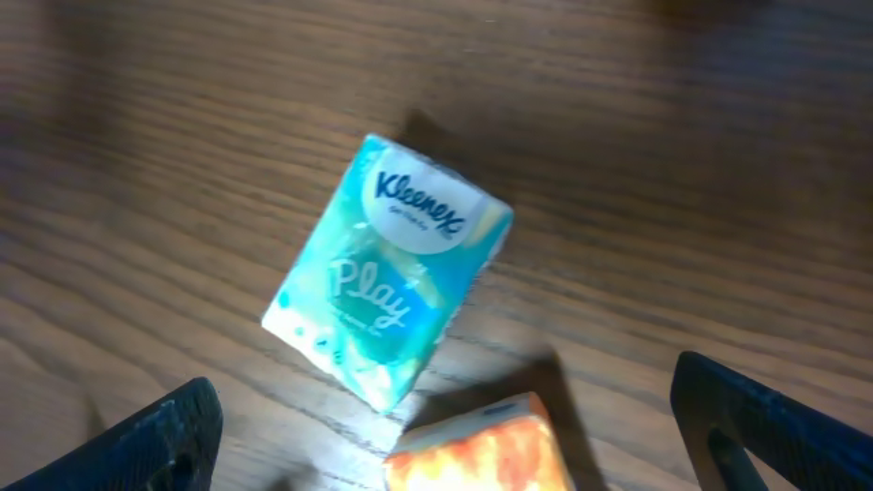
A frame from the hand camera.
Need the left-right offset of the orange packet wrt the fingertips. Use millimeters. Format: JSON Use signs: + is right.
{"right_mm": 15}
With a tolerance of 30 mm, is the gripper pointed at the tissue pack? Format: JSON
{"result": true}
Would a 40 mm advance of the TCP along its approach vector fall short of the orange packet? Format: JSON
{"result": false}
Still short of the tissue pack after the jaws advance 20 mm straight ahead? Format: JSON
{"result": true}
